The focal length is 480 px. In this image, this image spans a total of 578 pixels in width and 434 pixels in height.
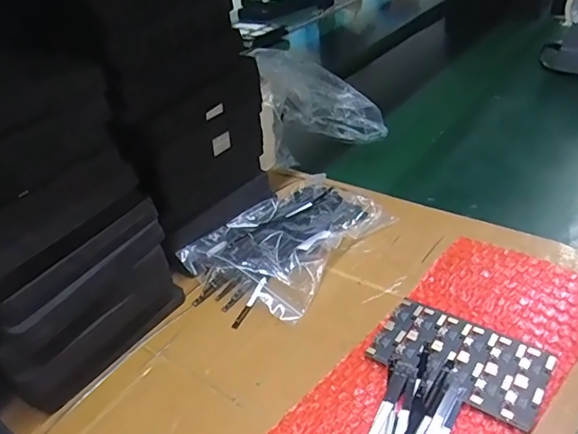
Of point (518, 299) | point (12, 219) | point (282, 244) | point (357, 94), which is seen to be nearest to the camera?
point (12, 219)

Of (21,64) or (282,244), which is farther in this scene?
(282,244)

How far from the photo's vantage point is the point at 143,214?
44.1 centimetres

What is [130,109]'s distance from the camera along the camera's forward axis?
1.389 ft

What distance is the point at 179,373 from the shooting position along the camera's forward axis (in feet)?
1.406

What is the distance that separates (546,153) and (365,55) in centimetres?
128.3

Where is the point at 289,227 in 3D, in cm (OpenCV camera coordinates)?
(0.1, 1.2, 54.4)

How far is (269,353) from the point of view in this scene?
43.3 cm

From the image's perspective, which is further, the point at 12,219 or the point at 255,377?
the point at 255,377

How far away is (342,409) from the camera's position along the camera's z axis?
1.242 feet

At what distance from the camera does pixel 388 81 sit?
1955mm

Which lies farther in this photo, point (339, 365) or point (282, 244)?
point (282, 244)

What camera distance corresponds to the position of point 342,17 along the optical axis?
2145 mm

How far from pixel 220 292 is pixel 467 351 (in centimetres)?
24.3

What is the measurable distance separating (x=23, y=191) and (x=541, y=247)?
0.489 metres

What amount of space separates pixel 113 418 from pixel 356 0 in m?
1.934

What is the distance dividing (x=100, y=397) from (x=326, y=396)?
0.640 ft

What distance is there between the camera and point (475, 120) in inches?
30.69

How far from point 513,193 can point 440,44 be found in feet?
3.937

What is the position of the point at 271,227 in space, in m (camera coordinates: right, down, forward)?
(-0.020, 0.012, 0.550)

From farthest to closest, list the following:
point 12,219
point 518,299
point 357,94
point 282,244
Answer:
point 357,94 > point 282,244 > point 518,299 > point 12,219

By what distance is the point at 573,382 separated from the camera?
0.375 meters

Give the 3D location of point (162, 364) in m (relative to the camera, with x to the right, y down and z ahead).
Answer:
(-0.114, 0.133, 0.438)
